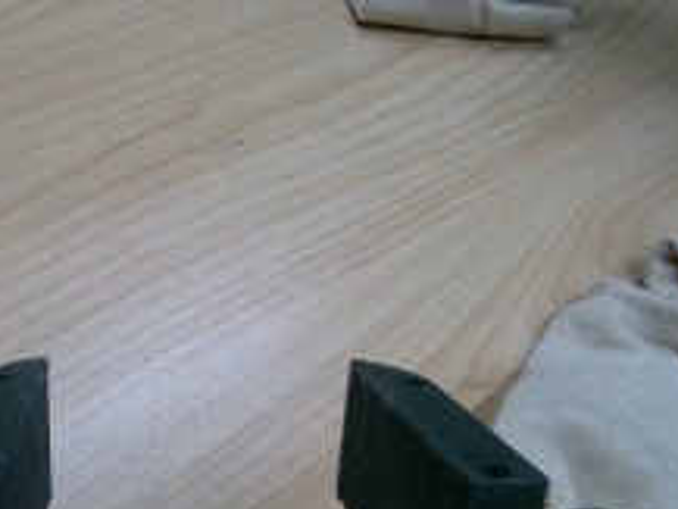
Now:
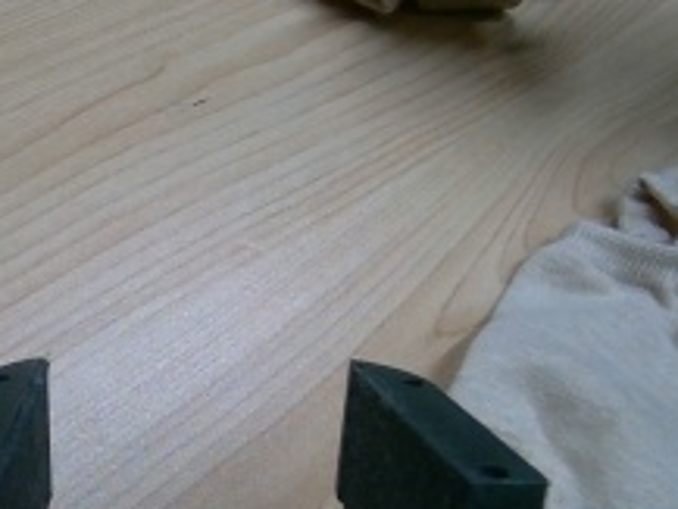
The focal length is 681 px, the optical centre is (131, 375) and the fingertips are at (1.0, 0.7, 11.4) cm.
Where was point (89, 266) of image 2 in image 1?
[127, 302]
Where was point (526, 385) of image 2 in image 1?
[558, 443]
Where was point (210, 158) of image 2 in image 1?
[247, 199]
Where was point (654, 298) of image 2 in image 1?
out of view
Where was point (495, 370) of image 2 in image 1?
[528, 426]
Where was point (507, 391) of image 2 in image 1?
[540, 448]
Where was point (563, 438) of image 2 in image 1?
[595, 497]
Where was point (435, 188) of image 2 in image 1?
[466, 240]
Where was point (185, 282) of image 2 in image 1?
[221, 322]
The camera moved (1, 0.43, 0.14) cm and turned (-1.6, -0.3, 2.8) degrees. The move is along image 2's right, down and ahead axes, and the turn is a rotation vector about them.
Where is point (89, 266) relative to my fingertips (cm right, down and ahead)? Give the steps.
Same point in image 1: (127, 302)
Lens distortion: small
Without the rotation = (127, 302) rotated by (1.6, 0.3, -2.8) degrees = (127, 283)
Parallax in x = 127 - 89 = 38 px
Pixels from centre = 127 - 131 = -4 px
Depth = (focal length * move right - pixels from centre * move ahead) / parallax = (681 * 1 - (-4) * 0.14) / 38 = (681 - (-0.56)) / 38 = 681.56 / 38 = 17.9 cm
Right of the camera = (x - centre x) * depth / focal length = (89 - 131) * 17.9 / 681 = -1.1 cm
Down from the camera = (y - centre y) * depth / focal length = (266 - 375) * 17.9 / 681 = -2.9 cm
From the fingertips = (right, down, depth) - fingertips = (-1.1, -2.9, 17.9) - (1.0, 0.7, 11.4) = (-2.1, -3.6, 6.5) cm
Between the fingers? no
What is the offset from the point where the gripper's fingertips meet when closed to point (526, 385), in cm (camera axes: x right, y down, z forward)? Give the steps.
Same point in image 1: (558, 443)
Lens distortion: small
Without the rotation = (558, 443) rotated by (1.6, 0.3, -2.8) degrees = (564, 403)
Parallax in x = 564 - 526 = 38 px
Pixels from centre = 564 - 131 = 433 px
Depth = (focal length * move right - pixels from centre * move ahead) / parallax = (681 * 1 - 433 * 0.14) / 38 = (681 - 60.62) / 38 = 620.38 / 38 = 16.3 cm
Right of the camera = (x - centre x) * depth / focal length = (526 - 131) * 16.3 / 681 = 9.5 cm
Down from the camera = (y - centre y) * depth / focal length = (385 - 375) * 16.3 / 681 = 0.2 cm
From the fingertips = (right, down, depth) - fingertips = (9.5, 0.2, 16.3) - (1.0, 0.7, 11.4) = (8.5, -0.5, 4.9) cm
Between the fingers? no
